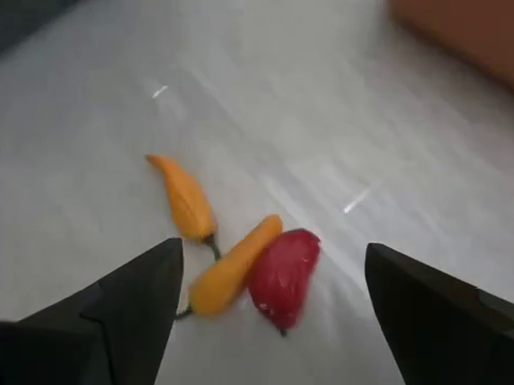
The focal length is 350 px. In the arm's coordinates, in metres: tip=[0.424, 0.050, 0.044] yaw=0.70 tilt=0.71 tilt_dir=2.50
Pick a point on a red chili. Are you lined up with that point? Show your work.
Red chili: pixel (283, 267)
Going straight down, the gripper lands at: (287, 265)
Gap right in the picture: about -0.001 m
Gap up in the picture: about -0.002 m
Picture right, in the arm's axes = (cos(yaw), sin(yaw)) = (cos(0.70), sin(0.70)) = (0.765, 0.644)
Picture up, in the arm's axes = (-sin(yaw), cos(yaw)) = (-0.644, 0.765)
Move = gap right * picture right + gap up * picture up = -0.001 * (0.765, 0.644) + (-0.002) * (-0.644, 0.765) = (0.001, -0.002) m
Goal = tip + move = (0.424, 0.050) + (0.001, -0.002) = (0.425, 0.048) m
Length of the move = sqrt(0.001^2 + (-0.002)^2) = 0.002 m
Lined up (within 0.02 m)? 0.002 < 0.02, so yes
